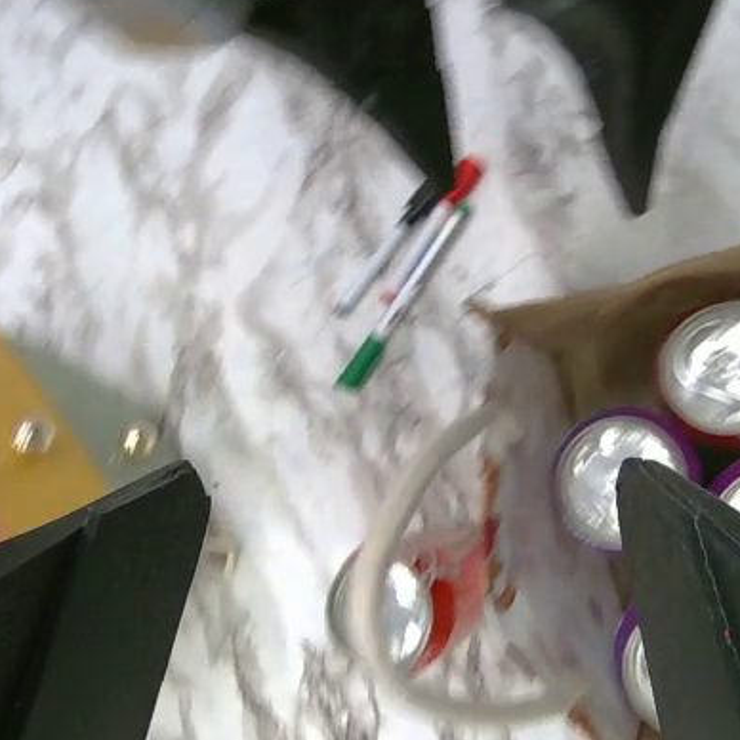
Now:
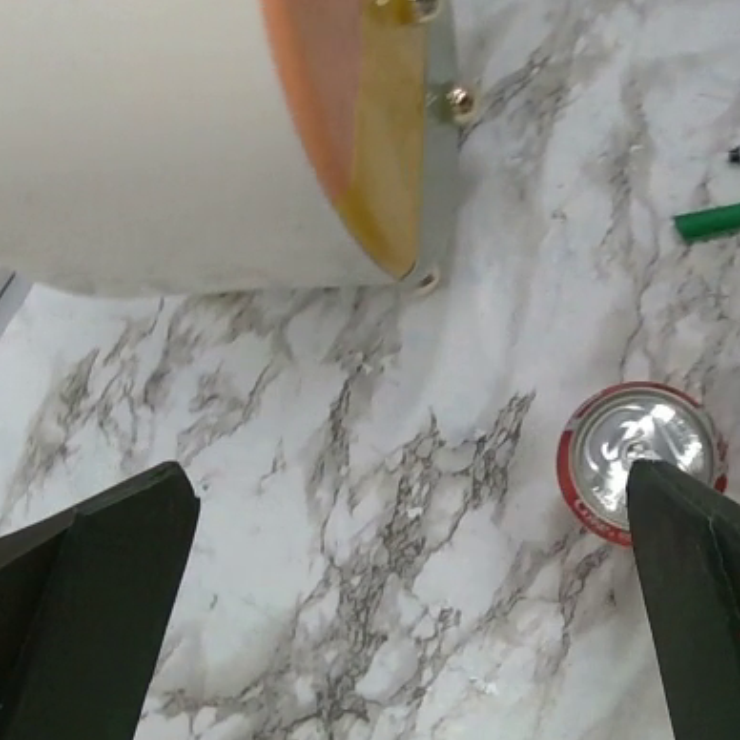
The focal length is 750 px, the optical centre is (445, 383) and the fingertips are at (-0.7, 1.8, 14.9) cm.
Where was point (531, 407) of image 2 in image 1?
[353, 582]
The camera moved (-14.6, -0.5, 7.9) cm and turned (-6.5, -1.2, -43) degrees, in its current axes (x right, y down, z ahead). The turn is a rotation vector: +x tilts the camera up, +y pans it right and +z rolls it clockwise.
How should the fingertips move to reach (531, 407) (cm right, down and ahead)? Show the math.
Match in image 1: (353, 582)
Lens distortion: small
Corrected for the turn = (353, 582) rotated by (6.5, 1.2, 43) degrees = (290, 393)
Disparity in x = 290 - 531 = -241 px
Pixels from centre = 290 - 445 = -155 px
Depth = (focal length * move right - pixels from centre * move ahead) / disparity = (750 * (-14.6) - (-155) * 7.9) / (-241) = (-10950 - (-1224.5)) / (-241) = -9725.5 / (-241) = 40.4 cm
Right of the camera = (x - centre x) * depth / focal length = (531 - 445) * 40.4 / 750 = 4.6 cm
Down from the camera = (y - centre y) * depth / focal length = (407 - 383) * 40.4 / 750 = 1.3 cm
From the fingertips = (right, down, depth) - fingertips = (4.6, 1.3, 40.4) - (-0.7, 1.8, 14.9) = (5.3, -0.5, 25.5) cm
Would the fingertips close on that exact spot? no
